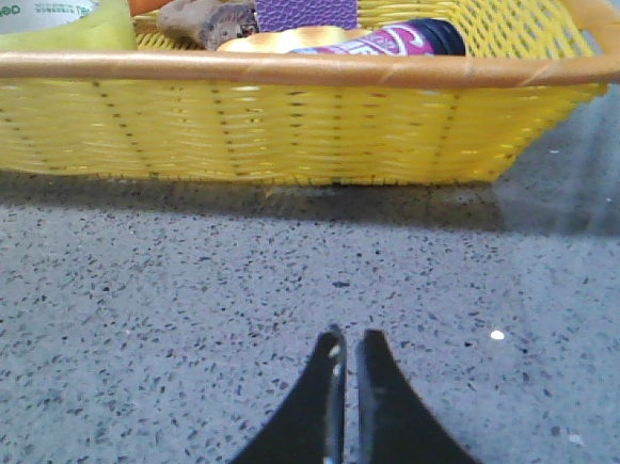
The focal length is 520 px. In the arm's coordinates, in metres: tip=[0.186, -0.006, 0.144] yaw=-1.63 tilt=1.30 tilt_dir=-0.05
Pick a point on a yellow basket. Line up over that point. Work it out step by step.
Yellow basket: pixel (155, 110)
Where the gripper would land: (354, 462)
Offset right in the picture ≈ -0.066 m
Offset up in the picture ≈ 0.102 m
Picture right, in the arm's axes = (cos(yaw), sin(yaw)) = (cos(-1.63), sin(-1.63)) = (-0.059, -0.998)
Picture up, in the arm's axes = (-sin(yaw), cos(yaw)) = (0.998, -0.059)
Move = offset right * picture right + offset up * picture up = -0.066 * (-0.059, -0.998) + 0.102 * (0.998, -0.059) = (0.106, 0.060) m
New position = tip + move = (0.186, -0.006) + (0.106, 0.060) = (0.292, 0.054) m
Length of the move = sqrt(0.106^2 + 0.060^2) = 0.122 m
Already lined up (within 0.02 m)? 0.122 >= 0.02, so no
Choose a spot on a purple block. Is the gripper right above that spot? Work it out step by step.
Purple block: pixel (288, 5)
Where the gripper would land: (354, 462)
Offset right in the picture ≈ -0.028 m
Offset up in the picture ≈ 0.246 m
Picture right, in the arm's axes = (cos(yaw), sin(yaw)) = (cos(-1.63), sin(-1.63)) = (-0.059, -0.998)
Picture up, in the arm's axes = (-sin(yaw), cos(yaw)) = (0.998, -0.059)
Move = offset right * picture right + offset up * picture up = -0.028 * (-0.059, -0.998) + 0.246 * (0.998, -0.059) = (0.247, 0.013) m
New position = tip + move = (0.186, -0.006) + (0.247, 0.013) = (0.433, 0.007) m
Length of the move = sqrt(0.247^2 + 0.013^2) = 0.247 m
Lined up (within 0.02 m)? 0.247 >= 0.02, so no
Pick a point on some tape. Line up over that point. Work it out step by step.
Tape: pixel (56, 16)
Where the gripper would land: (354, 462)
Offset right in the picture ≈ -0.164 m
Offset up in the picture ≈ 0.249 m
Picture right, in the arm's axes = (cos(yaw), sin(yaw)) = (cos(-1.63), sin(-1.63)) = (-0.059, -0.998)
Picture up, in the arm's axes = (-sin(yaw), cos(yaw)) = (0.998, -0.059)
Move = offset right * picture right + offset up * picture up = -0.164 * (-0.059, -0.998) + 0.249 * (0.998, -0.059) = (0.258, 0.149) m
New position = tip + move = (0.186, -0.006) + (0.258, 0.149) = (0.444, 0.143) m
Length of the move = sqrt(0.258^2 + 0.149^2) = 0.298 m
Already lined up (within 0.02 m)? 0.298 >= 0.02, so no
